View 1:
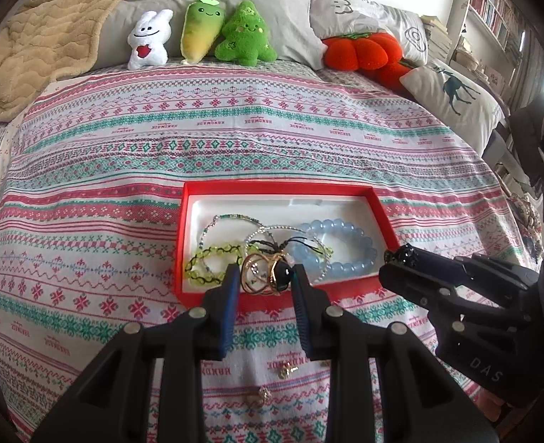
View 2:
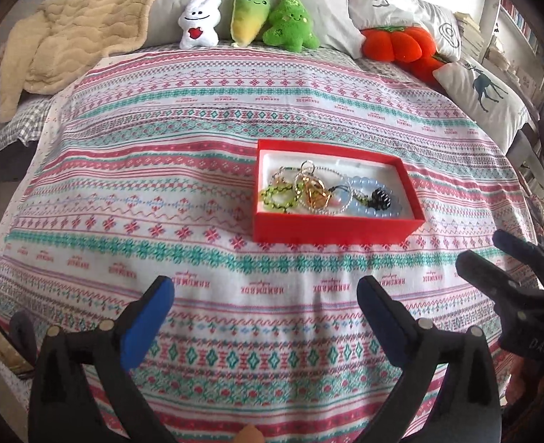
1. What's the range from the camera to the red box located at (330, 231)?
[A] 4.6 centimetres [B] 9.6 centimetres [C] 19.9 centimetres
C
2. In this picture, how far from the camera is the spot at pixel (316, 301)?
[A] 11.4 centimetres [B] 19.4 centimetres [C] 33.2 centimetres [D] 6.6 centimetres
B
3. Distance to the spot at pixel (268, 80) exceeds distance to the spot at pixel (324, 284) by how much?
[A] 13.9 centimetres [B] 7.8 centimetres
A
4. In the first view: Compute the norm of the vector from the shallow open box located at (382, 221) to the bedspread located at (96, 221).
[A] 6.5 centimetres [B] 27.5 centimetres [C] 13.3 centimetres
B
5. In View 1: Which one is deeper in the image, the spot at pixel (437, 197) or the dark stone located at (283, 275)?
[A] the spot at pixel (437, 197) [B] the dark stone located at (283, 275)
A
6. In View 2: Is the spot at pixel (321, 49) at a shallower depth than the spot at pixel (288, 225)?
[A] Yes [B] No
B
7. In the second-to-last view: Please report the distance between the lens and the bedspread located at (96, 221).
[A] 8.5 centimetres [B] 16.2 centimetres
B
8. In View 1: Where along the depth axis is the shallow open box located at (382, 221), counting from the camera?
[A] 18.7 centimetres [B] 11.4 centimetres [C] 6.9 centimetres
A
